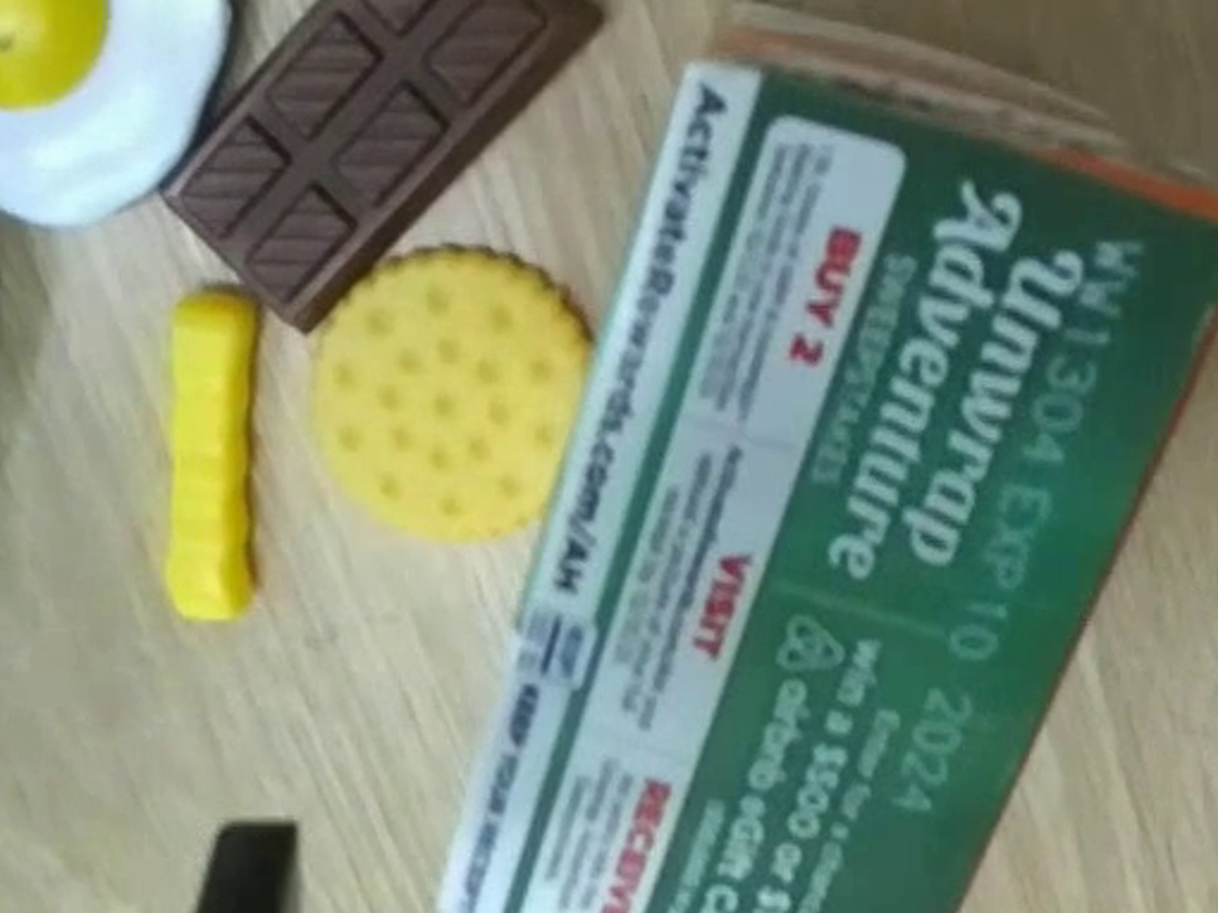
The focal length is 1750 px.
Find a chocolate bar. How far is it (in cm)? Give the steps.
Position in the image: (383, 99)
Edges: (296, 24), (460, 176)
Apparent size = sqrt((460 - 296)^2 + (176 - 24)^2) = 224 px
Physical size ≈ 3.2 cm
Distance from the camera = focal length * physical size / apparent size = 1750 * 3.2 / 224 = 25.0 cm
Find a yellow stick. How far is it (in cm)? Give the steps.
Position in the image: (213, 460)
Edges: (207, 622), (216, 288)
Apparent size = sqrt((216 - 207)^2 + (622 - 288)^2) = 334 px
Physical size ≈ 5.5 cm
Distance from the camera = focal length * physical size / apparent size = 1750 * 5.5 / 334 = 28.8 cm
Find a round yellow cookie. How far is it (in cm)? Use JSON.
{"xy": [454, 400], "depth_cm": 27.9}
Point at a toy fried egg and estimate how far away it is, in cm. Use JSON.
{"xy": [10, 3], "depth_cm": 26.0}
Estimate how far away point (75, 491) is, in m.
0.300
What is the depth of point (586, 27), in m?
0.255
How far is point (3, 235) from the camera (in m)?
0.285
